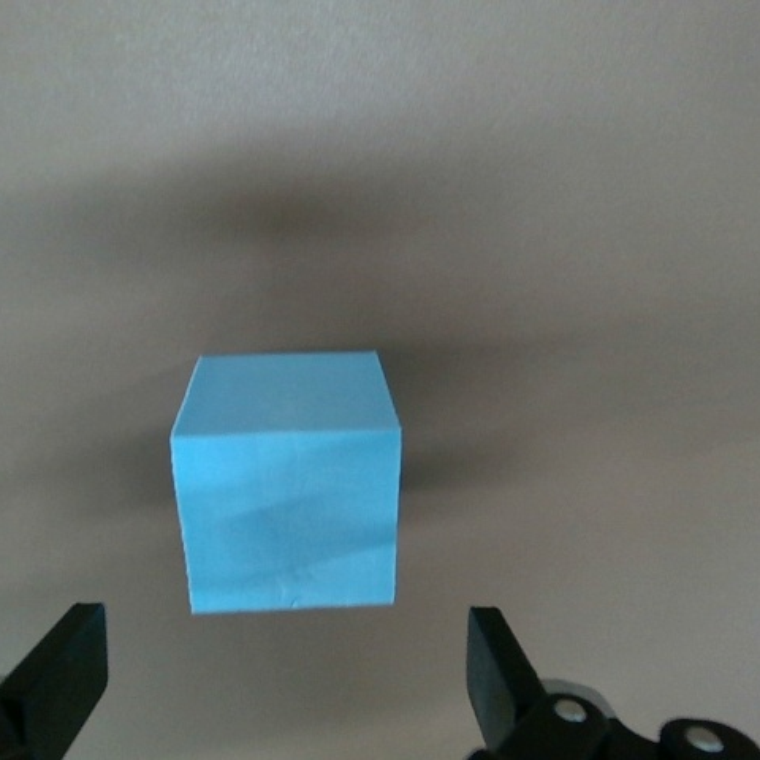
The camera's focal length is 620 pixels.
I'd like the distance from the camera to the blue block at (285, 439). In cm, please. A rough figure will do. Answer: ~16 cm.
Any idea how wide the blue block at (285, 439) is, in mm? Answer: ~61 mm.
